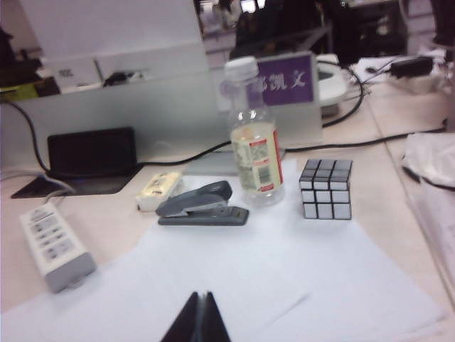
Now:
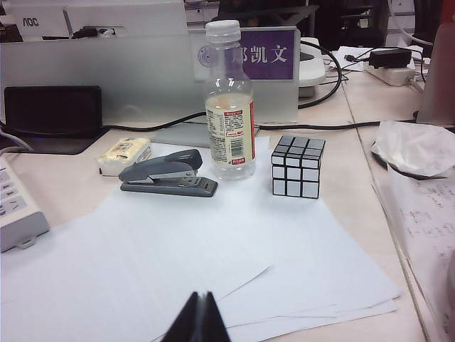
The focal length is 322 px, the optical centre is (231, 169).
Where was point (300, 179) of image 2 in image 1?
[330, 202]
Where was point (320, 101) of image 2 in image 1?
[345, 118]
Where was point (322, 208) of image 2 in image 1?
[356, 229]
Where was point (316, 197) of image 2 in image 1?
[349, 217]
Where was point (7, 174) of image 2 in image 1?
[55, 218]
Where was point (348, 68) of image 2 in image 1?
[369, 80]
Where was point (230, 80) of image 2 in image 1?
[252, 112]
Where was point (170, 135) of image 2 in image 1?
[201, 166]
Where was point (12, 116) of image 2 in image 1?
[55, 162]
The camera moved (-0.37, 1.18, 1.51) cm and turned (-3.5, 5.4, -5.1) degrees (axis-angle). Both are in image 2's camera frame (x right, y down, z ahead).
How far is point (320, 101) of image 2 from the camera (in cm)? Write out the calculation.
Match in image 1: (345, 118)
Lens distortion: small
Corrected for the turn = (345, 118) rotated by (3.5, -5.4, 5.1) degrees = (318, 108)
Shift in y = 108 − 101 = 7 px, too small to triangulate
Depth by eye ≈ 69.2 cm
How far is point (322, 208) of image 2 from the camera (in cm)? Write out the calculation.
Match in image 1: (356, 229)
Lens distortion: small
Corrected for the turn = (356, 229) rotated by (3.5, -5.4, 5.1) degrees = (317, 216)
Shift in y = 216 − 208 = 8 px, too small to triangulate
Depth by eye ≈ 38.8 cm
